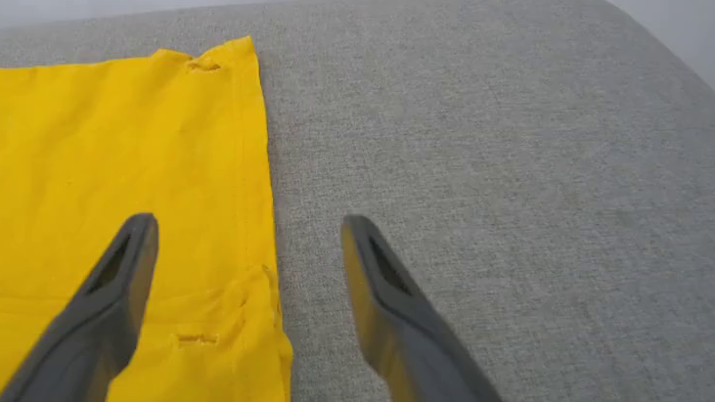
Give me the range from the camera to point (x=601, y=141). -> about 0.281 metres
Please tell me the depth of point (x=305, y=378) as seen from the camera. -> about 0.174 metres
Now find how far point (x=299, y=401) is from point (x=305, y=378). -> about 0.009 metres
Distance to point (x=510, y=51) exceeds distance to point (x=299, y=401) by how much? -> about 0.164 metres
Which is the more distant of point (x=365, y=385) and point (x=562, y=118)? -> point (x=562, y=118)
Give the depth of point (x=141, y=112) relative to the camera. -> about 0.248 metres
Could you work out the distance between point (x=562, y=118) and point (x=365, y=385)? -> about 0.191 metres
